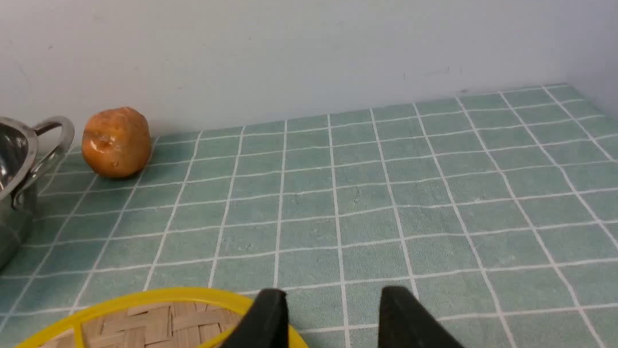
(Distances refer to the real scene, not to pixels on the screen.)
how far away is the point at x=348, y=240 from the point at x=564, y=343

Approximately 16.0 cm.

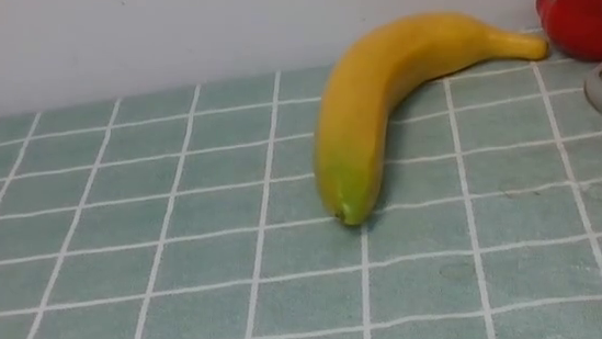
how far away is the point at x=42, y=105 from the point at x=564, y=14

Approximately 29.2 cm.

